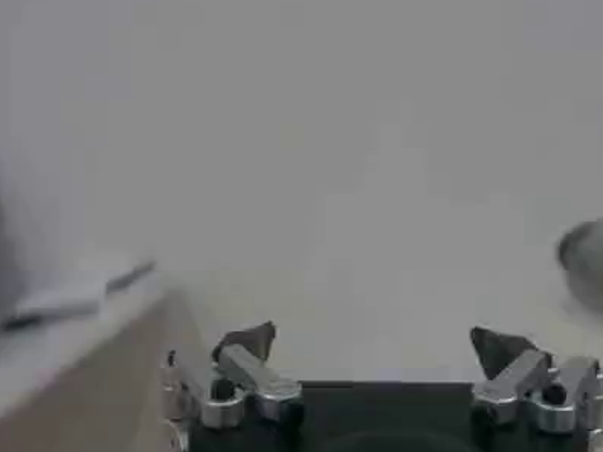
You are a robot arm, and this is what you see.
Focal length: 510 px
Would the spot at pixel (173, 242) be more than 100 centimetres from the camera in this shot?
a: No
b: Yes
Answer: a: No
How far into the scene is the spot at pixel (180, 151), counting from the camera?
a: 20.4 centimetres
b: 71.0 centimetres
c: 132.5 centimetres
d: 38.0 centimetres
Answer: b: 71.0 centimetres
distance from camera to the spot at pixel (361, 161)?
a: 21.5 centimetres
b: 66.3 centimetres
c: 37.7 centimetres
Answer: b: 66.3 centimetres
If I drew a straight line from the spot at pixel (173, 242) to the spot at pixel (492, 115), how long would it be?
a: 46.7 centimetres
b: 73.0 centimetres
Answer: a: 46.7 centimetres
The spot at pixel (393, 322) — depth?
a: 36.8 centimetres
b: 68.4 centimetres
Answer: b: 68.4 centimetres
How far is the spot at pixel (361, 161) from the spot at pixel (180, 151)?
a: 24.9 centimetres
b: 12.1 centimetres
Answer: a: 24.9 centimetres
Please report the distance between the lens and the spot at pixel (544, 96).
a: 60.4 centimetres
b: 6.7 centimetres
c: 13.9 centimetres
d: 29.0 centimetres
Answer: a: 60.4 centimetres
